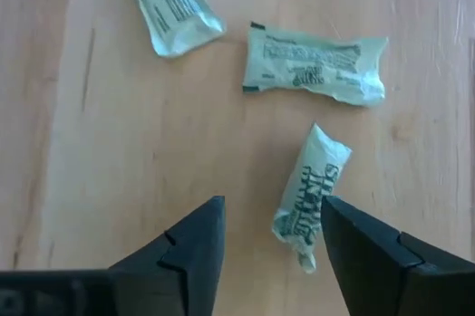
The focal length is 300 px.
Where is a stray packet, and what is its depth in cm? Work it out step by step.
Location: (296, 60)
Edge pixels: (248, 57), (378, 72)
Apparent size = √((378 - 248)² + (72 - 57)²) = 131 px
True size ≈ 5.6 cm
Depth = focal length × true size / apparent size = 300 × 5.6 / 131 = 12.8 cm
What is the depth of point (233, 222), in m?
0.118
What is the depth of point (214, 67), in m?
0.123
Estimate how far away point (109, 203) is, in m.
0.115
